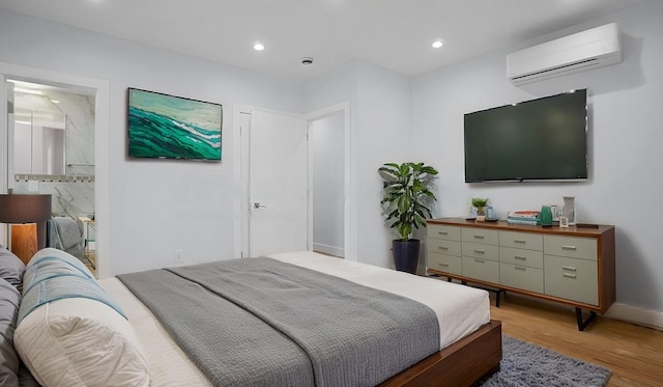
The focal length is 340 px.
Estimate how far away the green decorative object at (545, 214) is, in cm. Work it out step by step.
Opposite edges: (546, 205), (546, 226)
True size ≈ 18.5 cm
Apparent size = 226 - 205 = 21 px
Distance = focal length × true size / apparent size = 340 × 18.5 / 21 = 299.5 cm
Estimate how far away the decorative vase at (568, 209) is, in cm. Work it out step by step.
Opposite edges: (568, 196), (568, 225)
True size ≈ 24.5 cm
Apparent size = 225 - 196 = 29 px
Distance = focal length × true size / apparent size = 340 × 24.5 / 29 = 287.2 cm
